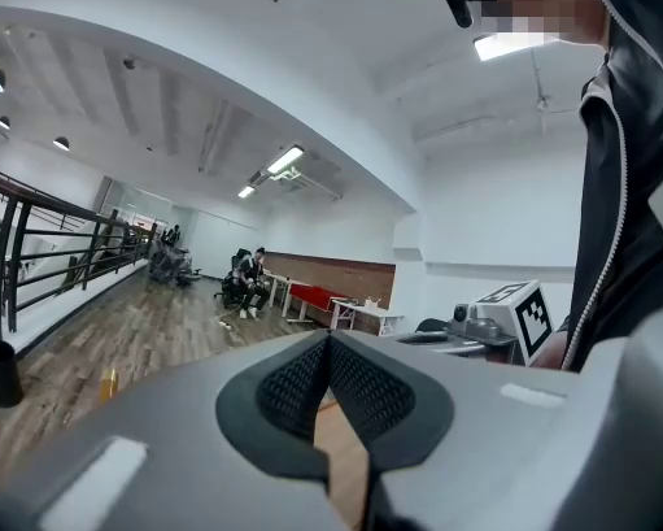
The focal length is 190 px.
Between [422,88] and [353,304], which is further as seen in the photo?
[353,304]

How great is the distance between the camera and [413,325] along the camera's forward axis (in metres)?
2.403

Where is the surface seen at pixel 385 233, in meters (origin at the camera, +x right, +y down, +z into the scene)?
(0.910, -0.528, 3.150)

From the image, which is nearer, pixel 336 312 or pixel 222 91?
pixel 222 91

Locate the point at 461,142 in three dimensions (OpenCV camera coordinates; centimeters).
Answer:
(183.2, -164.6, 208.9)

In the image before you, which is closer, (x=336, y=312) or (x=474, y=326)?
(x=474, y=326)

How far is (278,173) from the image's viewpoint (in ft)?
11.439

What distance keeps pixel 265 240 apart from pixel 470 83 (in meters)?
6.148

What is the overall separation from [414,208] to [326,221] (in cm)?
231.3

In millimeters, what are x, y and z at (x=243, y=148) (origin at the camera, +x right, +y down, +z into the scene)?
(-2020, -2613, 3690)

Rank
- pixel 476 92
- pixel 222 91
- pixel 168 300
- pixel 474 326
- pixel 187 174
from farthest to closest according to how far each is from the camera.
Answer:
pixel 187 174, pixel 168 300, pixel 476 92, pixel 222 91, pixel 474 326

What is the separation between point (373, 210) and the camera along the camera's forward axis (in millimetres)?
3413

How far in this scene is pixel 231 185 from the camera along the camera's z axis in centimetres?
537.0

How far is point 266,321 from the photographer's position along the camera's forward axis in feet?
11.147

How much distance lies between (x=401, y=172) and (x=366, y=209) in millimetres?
1414

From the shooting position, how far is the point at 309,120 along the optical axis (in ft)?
4.183

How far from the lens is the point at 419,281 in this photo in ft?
8.075

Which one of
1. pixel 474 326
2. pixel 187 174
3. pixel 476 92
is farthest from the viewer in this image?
pixel 187 174

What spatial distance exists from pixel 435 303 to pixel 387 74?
2848 millimetres

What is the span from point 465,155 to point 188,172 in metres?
6.909

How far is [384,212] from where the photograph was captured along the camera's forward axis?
3.233 meters

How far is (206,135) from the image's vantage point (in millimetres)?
3213

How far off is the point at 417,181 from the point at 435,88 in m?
1.204
